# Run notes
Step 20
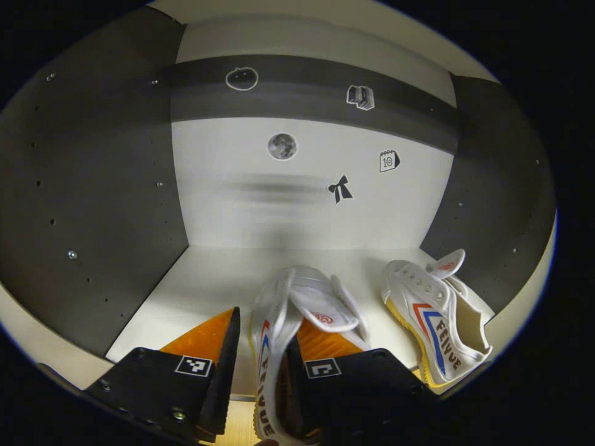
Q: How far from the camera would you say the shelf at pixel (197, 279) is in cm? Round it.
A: 23 centimeters.
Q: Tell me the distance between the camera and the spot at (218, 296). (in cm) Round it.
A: 21 centimeters.
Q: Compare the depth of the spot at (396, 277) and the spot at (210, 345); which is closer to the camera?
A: The spot at (210, 345).
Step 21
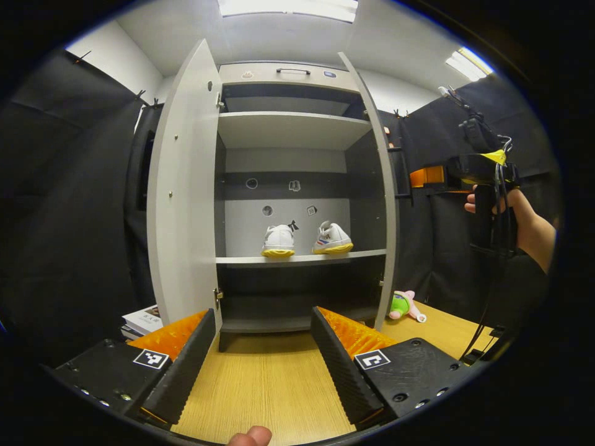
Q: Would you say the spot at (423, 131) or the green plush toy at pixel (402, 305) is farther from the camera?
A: The spot at (423, 131).
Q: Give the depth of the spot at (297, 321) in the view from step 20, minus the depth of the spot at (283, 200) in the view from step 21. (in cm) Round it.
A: -62 centimeters.
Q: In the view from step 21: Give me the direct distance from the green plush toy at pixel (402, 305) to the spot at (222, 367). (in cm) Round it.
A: 62 centimeters.
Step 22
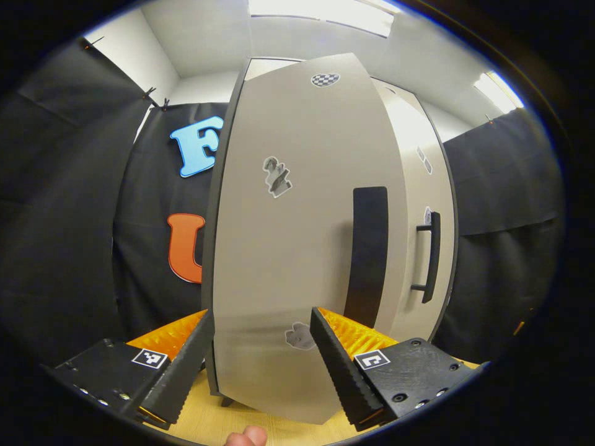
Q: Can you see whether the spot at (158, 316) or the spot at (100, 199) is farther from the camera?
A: The spot at (158, 316).
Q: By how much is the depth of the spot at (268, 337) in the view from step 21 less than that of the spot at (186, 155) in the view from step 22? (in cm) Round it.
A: 22 centimeters.
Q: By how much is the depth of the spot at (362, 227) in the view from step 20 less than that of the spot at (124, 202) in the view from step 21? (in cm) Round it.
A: 38 centimeters.
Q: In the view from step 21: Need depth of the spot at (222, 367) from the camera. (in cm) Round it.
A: 38 centimeters.
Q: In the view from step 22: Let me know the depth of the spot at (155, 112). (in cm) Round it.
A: 73 centimeters.
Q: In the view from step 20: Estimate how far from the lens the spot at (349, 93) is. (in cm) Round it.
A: 21 centimeters.
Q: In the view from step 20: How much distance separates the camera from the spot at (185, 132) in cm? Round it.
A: 21 centimeters.
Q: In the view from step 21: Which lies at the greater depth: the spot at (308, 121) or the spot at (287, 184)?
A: The spot at (287, 184).
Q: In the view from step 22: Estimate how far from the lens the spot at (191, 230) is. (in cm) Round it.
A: 73 centimeters.
